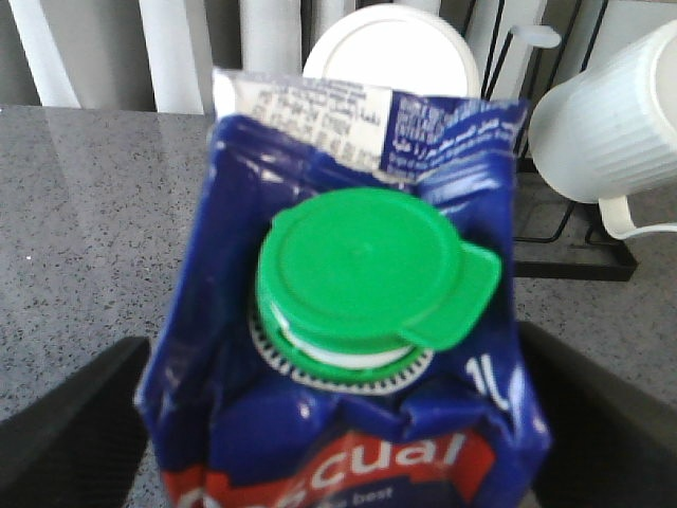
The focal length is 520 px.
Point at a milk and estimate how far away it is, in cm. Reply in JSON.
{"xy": [349, 296], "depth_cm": 7.1}
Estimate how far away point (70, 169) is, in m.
0.408
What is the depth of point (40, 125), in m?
0.453
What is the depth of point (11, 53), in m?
0.480
